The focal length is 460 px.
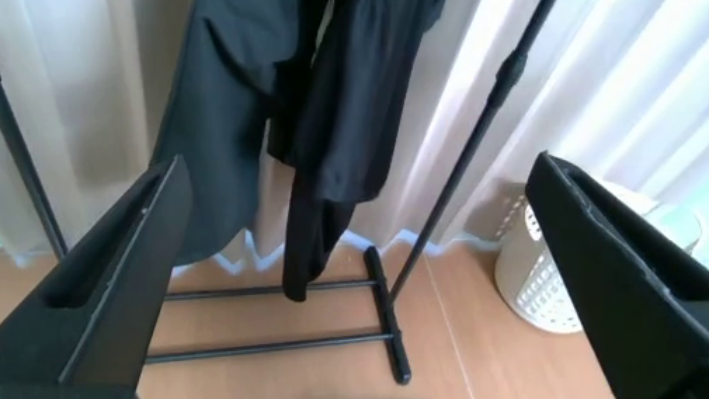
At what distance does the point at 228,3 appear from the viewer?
439mm

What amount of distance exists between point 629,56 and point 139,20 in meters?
0.934

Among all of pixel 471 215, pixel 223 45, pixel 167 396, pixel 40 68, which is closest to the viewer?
pixel 223 45

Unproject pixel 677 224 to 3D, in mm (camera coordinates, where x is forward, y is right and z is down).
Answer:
(1354, 921, 70)

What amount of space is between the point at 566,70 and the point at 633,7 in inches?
6.46

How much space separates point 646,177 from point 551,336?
528 millimetres

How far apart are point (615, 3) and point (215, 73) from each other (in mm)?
771

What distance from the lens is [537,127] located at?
3.560ft

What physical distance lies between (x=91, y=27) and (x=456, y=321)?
117.8 centimetres

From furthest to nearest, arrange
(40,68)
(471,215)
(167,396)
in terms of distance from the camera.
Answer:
(471,215) → (167,396) → (40,68)

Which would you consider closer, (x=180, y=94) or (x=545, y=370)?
(x=180, y=94)

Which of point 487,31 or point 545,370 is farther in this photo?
point 545,370

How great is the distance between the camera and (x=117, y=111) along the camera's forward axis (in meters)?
0.915

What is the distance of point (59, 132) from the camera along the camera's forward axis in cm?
93.9

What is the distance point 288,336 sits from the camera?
1.227 m

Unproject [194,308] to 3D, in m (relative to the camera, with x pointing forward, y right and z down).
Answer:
(1.224, -0.438, 0.295)

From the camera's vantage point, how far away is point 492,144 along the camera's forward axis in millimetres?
1153

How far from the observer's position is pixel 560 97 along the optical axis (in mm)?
1014

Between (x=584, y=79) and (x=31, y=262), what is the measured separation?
1.445 meters

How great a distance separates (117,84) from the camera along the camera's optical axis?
866 millimetres

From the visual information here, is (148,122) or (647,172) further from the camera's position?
(647,172)

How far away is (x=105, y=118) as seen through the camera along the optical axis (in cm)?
92.8

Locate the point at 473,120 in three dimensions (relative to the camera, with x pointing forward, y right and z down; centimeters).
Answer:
(103.0, 26.2, -17.8)
